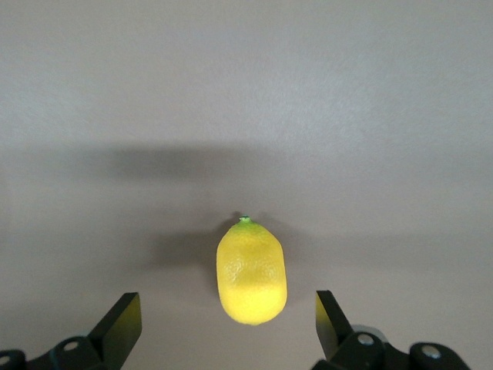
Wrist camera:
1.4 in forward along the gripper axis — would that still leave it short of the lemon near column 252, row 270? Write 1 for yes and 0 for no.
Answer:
1
